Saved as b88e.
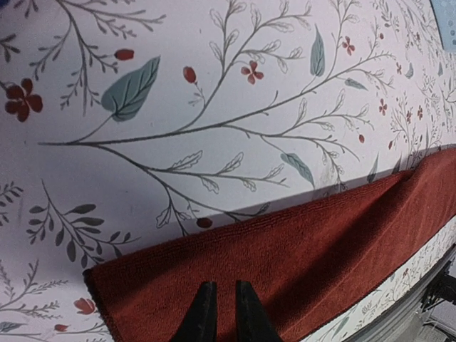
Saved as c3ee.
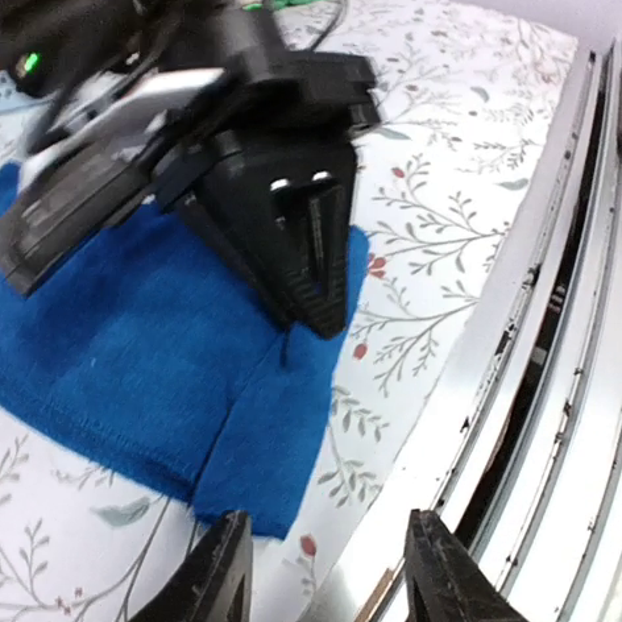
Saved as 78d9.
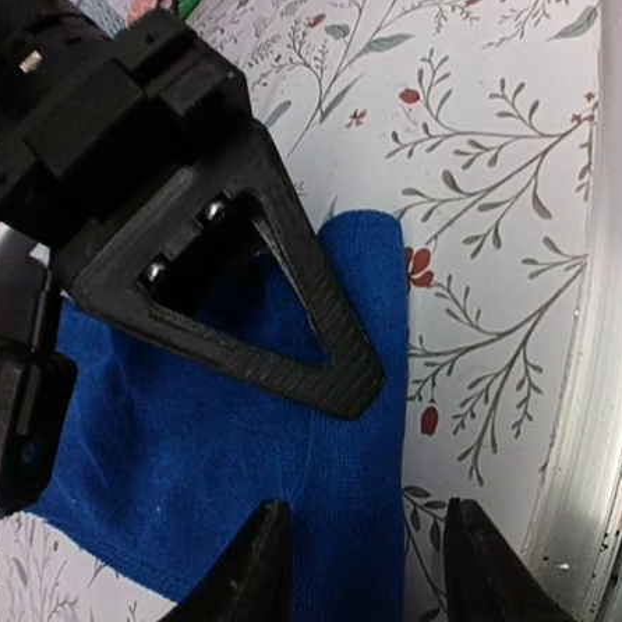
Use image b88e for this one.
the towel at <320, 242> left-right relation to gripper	right
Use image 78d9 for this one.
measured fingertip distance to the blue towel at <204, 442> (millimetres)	97
